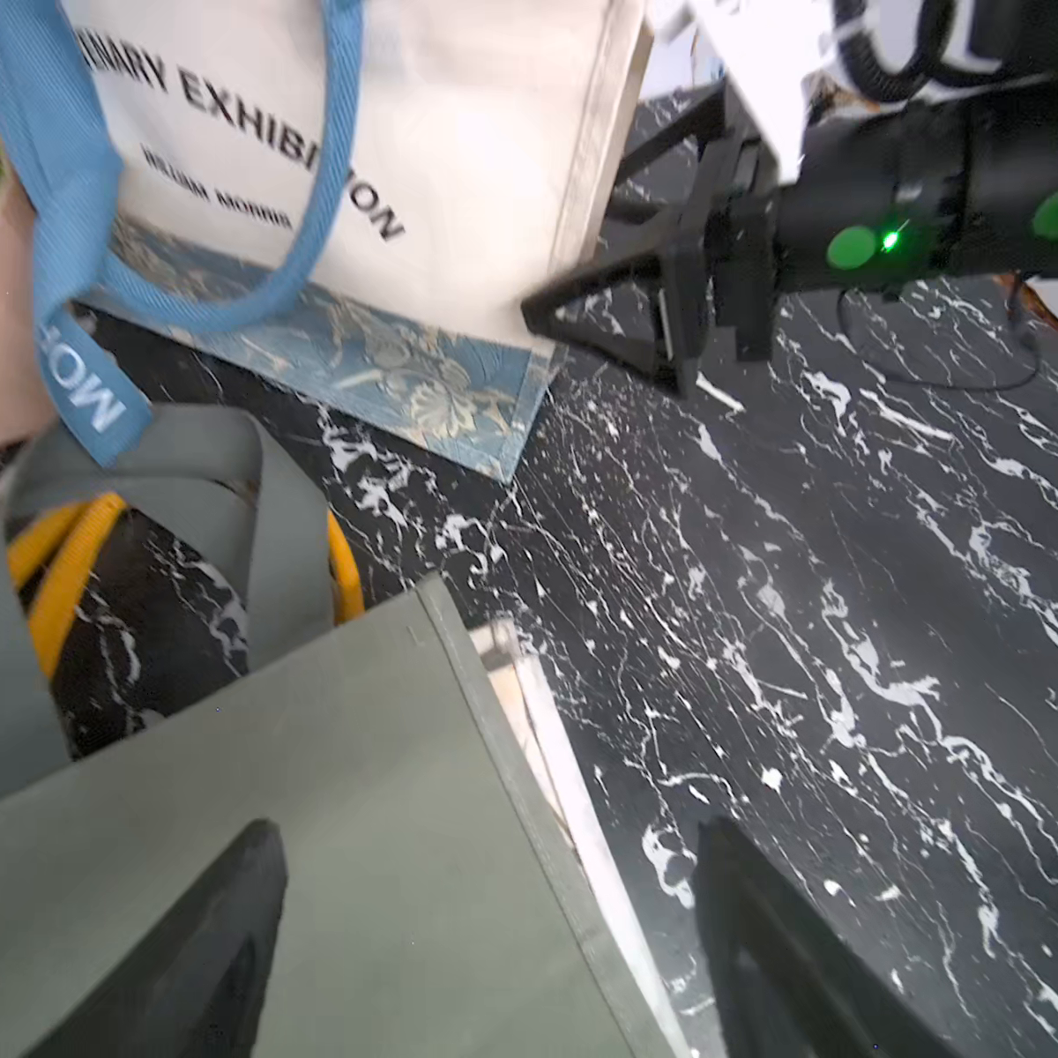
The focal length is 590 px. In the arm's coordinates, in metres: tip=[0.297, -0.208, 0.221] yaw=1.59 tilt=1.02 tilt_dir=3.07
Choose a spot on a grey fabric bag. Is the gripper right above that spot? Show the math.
Grey fabric bag: pixel (445, 945)
Where the gripper would land: (436, 880)
Gap right in the image ≈ 0.005 m
Gap up in the image ≈ -0.020 m
Image right, in the arm's axes = (cos(yaw), sin(yaw)) = (cos(1.59), sin(1.59)) = (-0.019, 1.000)
Image up, in the arm's axes = (-sin(yaw), cos(yaw)) = (-1.000, -0.019)
Move = gap right × image right + gap up × image up = 0.005 × (-0.019, 1.000) + (-0.020) × (-1.000, -0.019) = (0.020, 0.005) m
New position = tip + move = (0.297, -0.208) + (0.020, 0.005) = (0.317, -0.203) m
Length of the move = √(0.020² + 0.005²) = 0.021 m
Lined up (within 0.02 m)? 0.021 ≥ 0.02, so no
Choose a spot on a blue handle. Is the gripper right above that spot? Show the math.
Blue handle: pixel (40, 90)
Where the gripper would land: (436, 880)
Gap right in the image ≈ -0.177 m
Gap up in the image ≈ 0.253 m
Image right, in the arm's axes = (cos(yaw), sin(yaw)) = (cos(1.59), sin(1.59)) = (-0.019, 1.000)
Image up, in the arm's axes = (-sin(yaw), cos(yaw)) = (-1.000, -0.019)
Move = gap right × image right + gap up × image up = -0.177 × (-0.019, 1.000) + 0.253 × (-1.000, -0.019) = (-0.250, -0.182) m
New position = tip + move = (0.297, -0.208) + (-0.250, -0.182) = (0.047, -0.390) m
Length of the move = √((-0.250)² + (-0.182)²) = 0.309 m
Lined up (within 0.02 m)? 0.309 ≥ 0.02, so no
